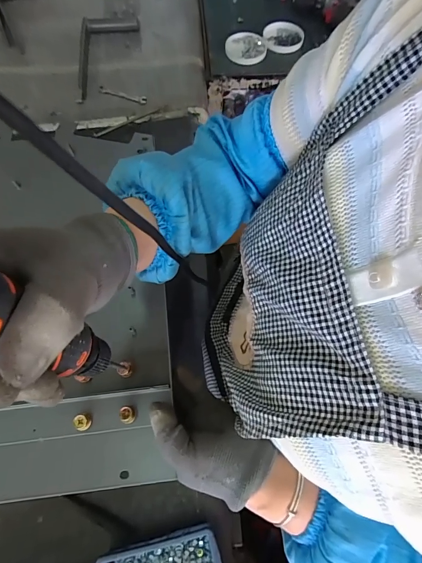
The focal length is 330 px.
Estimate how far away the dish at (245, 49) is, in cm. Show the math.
Edges: (224, 49), (267, 49)
Real size ≈ 10.8 cm
Size in the image = 267 - 224 = 43 px
Distance = focal length × real size / size in the image = 330 × 10.8 / 43 = 82.9 cm
